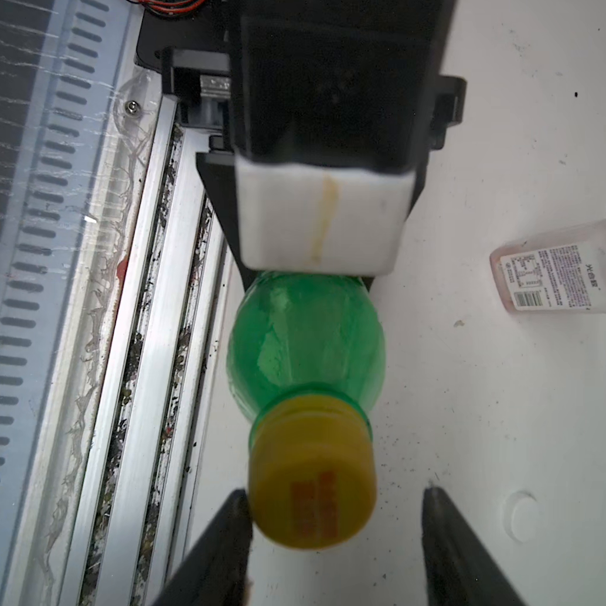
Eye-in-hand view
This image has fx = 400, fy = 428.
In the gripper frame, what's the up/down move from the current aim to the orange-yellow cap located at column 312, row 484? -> up by 1.2cm
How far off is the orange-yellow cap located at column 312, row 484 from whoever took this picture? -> around 8.7cm
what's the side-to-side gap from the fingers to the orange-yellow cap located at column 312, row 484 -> left by 0.6cm
